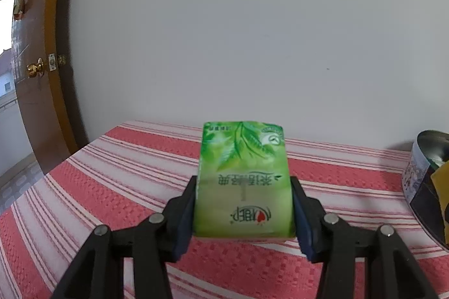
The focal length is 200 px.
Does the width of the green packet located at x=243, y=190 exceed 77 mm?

No

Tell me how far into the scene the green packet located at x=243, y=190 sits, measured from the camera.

98 mm

